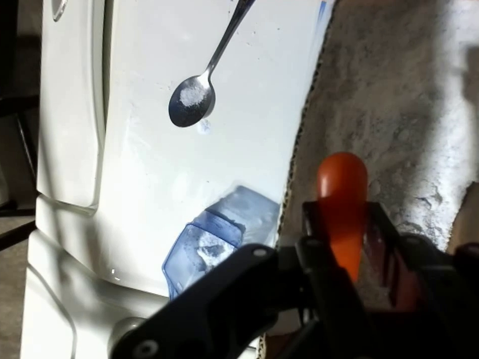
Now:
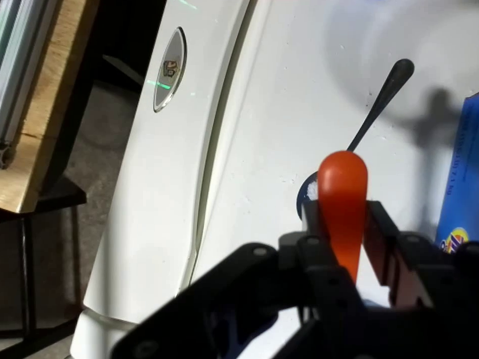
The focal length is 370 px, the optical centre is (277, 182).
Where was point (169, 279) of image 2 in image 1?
[86, 171]
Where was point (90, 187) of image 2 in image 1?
hidden
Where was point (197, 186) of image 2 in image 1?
[93, 93]
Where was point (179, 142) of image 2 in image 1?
[75, 52]
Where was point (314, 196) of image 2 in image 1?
[187, 101]
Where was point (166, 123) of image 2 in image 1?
[63, 33]
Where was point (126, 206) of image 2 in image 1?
[49, 110]
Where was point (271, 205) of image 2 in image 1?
[154, 109]
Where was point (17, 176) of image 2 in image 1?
out of view
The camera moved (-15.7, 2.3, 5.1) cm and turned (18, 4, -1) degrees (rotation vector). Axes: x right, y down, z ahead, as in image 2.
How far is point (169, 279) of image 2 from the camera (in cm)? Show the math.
Same point in image 1: (86, 171)
Lens distortion: small
Without the rotation = (86, 171) rotated by (-18, -4, 1) degrees = (42, 288)
Shift in x = 42 - 169 = -127 px
Pixels from centre = 42 - 277 = -235 px
Depth = (focal length * move right - pixels from centre * move ahead) / shift = (370 * (-15.7) - (-235) * 5.1) / (-127) = (-5809 - (-1198.5)) / (-127) = -4610.5 / (-127) = 36.3 cm
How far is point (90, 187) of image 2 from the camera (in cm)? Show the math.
Same point in image 1: hidden, so can't triangulate
Depth ~ 120.8 cm
